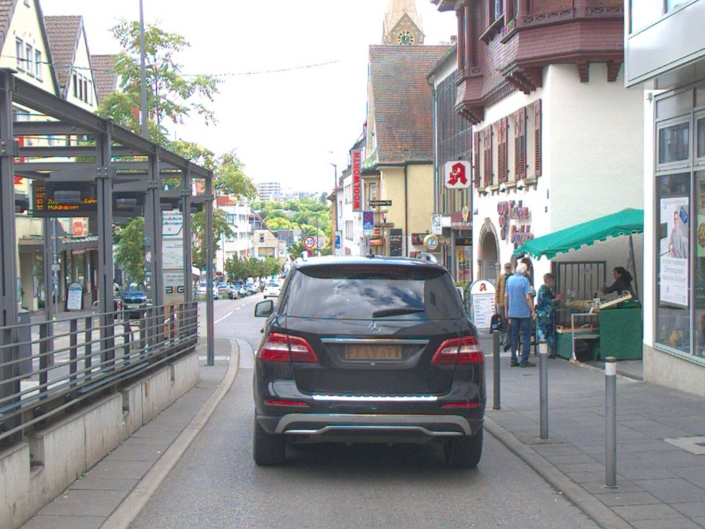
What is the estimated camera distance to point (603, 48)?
65.1 feet

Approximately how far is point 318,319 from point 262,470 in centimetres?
135

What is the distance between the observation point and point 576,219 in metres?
20.6

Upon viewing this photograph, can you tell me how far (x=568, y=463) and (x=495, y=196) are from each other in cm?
1838

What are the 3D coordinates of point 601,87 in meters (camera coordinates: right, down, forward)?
(5.03, -3.40, 20.48)

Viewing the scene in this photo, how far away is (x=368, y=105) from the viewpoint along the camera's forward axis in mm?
62140

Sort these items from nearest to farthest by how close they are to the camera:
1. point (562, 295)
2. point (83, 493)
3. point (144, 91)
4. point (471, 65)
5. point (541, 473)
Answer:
point (83, 493) → point (541, 473) → point (562, 295) → point (144, 91) → point (471, 65)

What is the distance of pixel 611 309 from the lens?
1798 cm

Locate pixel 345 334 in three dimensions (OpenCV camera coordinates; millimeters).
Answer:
(-52, 507, 7688)

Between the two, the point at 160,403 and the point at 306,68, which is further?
the point at 306,68

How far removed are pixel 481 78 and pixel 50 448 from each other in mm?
22236

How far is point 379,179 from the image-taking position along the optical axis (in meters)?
59.3

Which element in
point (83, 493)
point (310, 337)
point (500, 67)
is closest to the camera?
point (83, 493)

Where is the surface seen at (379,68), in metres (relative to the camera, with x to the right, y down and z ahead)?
(1.62, -10.95, 59.45)

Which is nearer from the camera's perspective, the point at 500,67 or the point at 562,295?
the point at 562,295

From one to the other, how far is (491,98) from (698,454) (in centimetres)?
1847

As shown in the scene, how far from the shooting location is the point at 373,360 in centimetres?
759

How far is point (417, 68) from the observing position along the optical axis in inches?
2350

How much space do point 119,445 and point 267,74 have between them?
2498cm

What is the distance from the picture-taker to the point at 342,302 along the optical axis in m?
8.64

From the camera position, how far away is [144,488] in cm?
732

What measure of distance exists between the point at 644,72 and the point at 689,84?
0.69 m

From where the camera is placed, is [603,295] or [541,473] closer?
[541,473]
